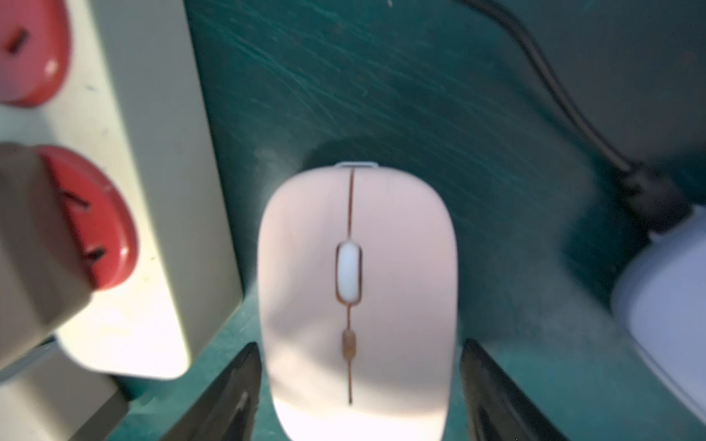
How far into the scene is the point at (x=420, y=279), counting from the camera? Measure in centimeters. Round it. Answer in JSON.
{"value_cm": 7}

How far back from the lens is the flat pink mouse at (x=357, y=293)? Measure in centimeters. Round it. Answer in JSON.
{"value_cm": 7}

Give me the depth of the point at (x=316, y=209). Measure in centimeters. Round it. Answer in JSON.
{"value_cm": 7}

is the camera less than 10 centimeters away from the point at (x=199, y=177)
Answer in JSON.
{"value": true}

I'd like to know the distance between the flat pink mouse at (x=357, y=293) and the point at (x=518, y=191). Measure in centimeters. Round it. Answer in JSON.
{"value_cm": 5}

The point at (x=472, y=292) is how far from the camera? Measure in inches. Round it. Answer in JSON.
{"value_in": 4}

